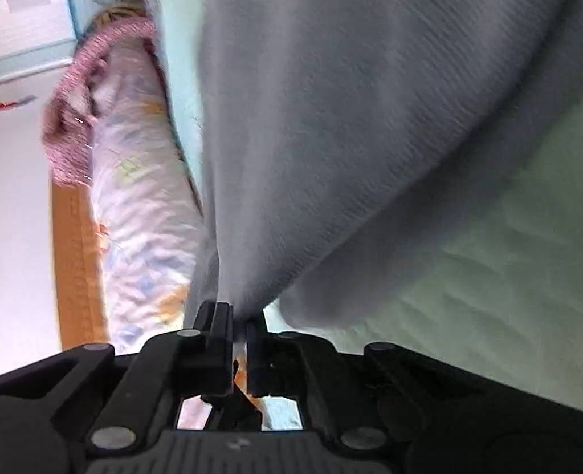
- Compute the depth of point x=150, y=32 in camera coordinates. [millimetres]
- 1089mm
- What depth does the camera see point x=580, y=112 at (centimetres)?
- 7.5cm
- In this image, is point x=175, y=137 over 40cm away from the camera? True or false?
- true
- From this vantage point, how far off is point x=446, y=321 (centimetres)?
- 14.8cm
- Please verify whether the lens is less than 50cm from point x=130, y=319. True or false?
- false
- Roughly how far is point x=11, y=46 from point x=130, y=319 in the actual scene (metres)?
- 2.040m
